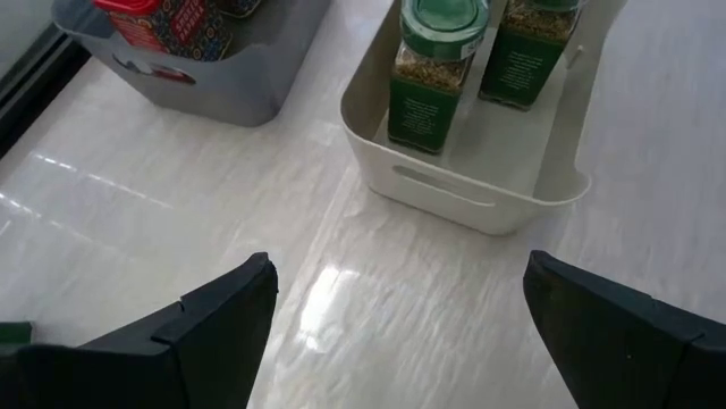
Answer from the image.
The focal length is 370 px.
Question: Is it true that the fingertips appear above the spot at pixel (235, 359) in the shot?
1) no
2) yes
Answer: 2)

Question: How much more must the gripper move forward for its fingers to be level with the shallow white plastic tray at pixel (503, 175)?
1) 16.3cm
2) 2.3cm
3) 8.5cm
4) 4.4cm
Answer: 1)

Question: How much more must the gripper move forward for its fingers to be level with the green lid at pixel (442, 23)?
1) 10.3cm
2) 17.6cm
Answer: 1)

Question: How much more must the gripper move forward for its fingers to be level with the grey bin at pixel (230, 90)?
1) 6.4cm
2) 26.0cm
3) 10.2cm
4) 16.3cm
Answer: 4)

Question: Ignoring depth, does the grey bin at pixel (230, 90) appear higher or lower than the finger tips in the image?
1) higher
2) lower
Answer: 1)

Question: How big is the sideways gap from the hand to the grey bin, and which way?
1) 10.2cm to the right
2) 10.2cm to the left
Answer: 2)

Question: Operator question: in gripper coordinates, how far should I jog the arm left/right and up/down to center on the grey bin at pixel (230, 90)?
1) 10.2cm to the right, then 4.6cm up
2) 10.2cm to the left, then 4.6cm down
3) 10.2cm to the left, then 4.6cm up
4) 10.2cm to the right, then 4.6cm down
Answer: 3)

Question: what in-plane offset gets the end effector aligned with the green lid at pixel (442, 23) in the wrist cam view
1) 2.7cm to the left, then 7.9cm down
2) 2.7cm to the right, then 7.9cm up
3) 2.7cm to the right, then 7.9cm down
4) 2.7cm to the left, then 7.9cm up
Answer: 2)

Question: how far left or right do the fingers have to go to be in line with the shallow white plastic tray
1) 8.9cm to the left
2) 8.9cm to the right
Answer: 2)

